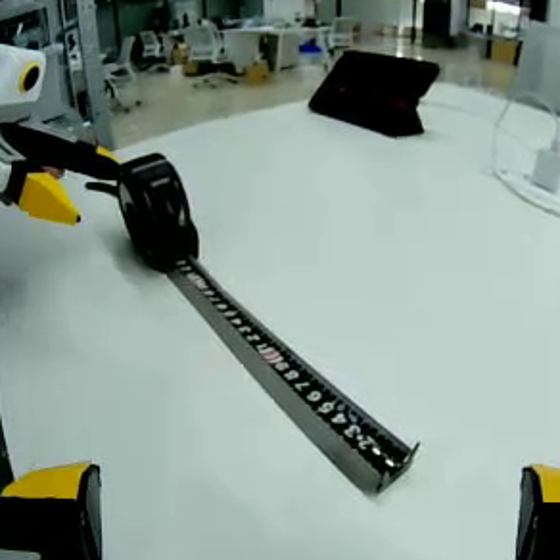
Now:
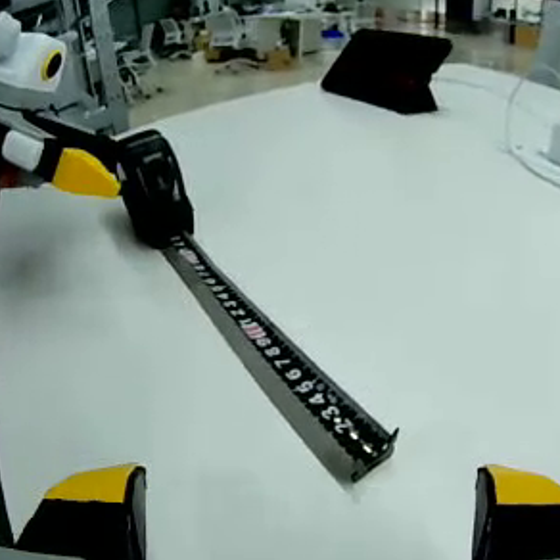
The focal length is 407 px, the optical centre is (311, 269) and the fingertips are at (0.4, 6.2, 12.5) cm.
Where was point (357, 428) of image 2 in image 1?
[379, 444]
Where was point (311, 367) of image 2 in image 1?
[331, 389]
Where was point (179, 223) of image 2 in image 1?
[184, 247]
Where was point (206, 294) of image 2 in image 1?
[218, 319]
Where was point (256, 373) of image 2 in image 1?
[276, 395]
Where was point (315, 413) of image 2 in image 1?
[339, 432]
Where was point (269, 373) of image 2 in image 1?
[290, 395]
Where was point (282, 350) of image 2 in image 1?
[301, 373]
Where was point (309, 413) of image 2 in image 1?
[333, 432]
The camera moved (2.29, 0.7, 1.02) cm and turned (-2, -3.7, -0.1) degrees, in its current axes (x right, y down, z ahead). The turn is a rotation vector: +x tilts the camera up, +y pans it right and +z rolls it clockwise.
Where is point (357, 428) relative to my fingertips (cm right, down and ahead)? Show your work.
Match in image 1: (379, 444)
Lens distortion: noticeable, but triangulation still works here
With the camera's turn undone = (379, 444) rotated by (2, 3.7, 0.1) degrees = (405, 430)
Shift in x = 405 - 357 = 48 px
Pixels from centre = 405 - 311 = 94 px
Depth = (focal length * move right - pixels from centre * move ahead) / shift = (407 * 2.29 - 94 * 1.02) / 48 = (932.03 - 95.88) / 48 = 836.15 / 48 = 17.4 cm
Right of the camera ~ 2.1 cm
Down from the camera ~ 7.3 cm
From the fingertips = (right, down, depth) - fingertips = (2.1, 7.3, 17.4) - (0.4, 6.2, 12.5) = (1.7, 1.1, 4.9) cm
Between the fingers? no
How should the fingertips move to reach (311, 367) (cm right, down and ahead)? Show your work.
Match in image 1: (331, 389)
Lens distortion: small
With the camera's turn undone = (331, 389) rotated by (2, 3.7, 0.1) degrees = (357, 374)
Shift in x = 357 - 311 = 46 px
Pixels from centre = 357 - 311 = 46 px
Depth = (focal length * move right - pixels from centre * move ahead) / shift = (407 * 2.29 - 46 * 1.02) / 46 = (932.03 - 46.92) / 46 = 885.11 / 46 = 19.2 cm
Right of the camera = (x - centre x) * depth / focal length = (311 - 311) * 19.2 / 407 = 0.0 cm
Down from the camera = (y - centre y) * depth / focal length = (367 - 269) * 19.2 / 407 = 4.6 cm
From the fingertips = (right, down, depth) - fingertips = (0.0, 4.6, 19.2) - (0.4, 6.2, 12.5) = (-0.4, -1.6, 6.7) cm
Between the fingers? no
